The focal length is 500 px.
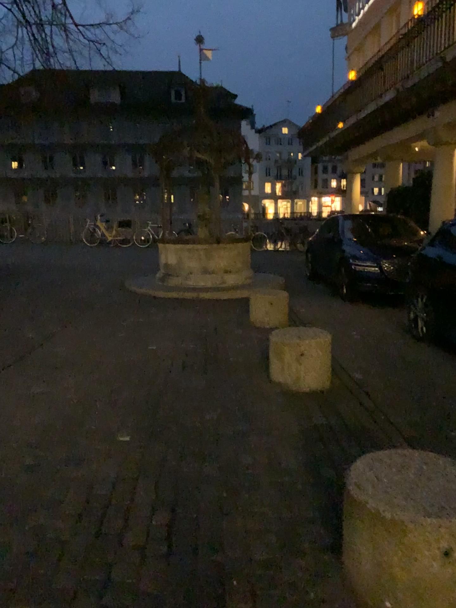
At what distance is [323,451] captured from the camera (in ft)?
9.20

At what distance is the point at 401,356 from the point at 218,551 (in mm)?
3307

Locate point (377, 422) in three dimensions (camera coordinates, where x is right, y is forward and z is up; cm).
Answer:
(96, 322, -80)

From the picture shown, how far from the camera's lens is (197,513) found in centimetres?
221

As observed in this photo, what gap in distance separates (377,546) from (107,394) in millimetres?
2487

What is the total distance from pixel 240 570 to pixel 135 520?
0.54 meters

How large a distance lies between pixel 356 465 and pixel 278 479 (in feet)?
2.62

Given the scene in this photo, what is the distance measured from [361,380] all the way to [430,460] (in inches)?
90.4

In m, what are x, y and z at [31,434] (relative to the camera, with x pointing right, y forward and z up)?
(-1.17, 3.00, -0.82)

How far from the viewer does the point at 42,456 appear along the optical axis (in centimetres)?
273

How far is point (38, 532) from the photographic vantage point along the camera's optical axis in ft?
6.80

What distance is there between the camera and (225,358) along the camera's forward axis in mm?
4617

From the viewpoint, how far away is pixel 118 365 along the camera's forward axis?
4352 millimetres

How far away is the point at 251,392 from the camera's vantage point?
3.79 m

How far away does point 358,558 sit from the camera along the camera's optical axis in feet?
5.40

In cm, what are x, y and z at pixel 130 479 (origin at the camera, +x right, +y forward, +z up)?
(-48, 249, -90)

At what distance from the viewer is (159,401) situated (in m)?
3.55
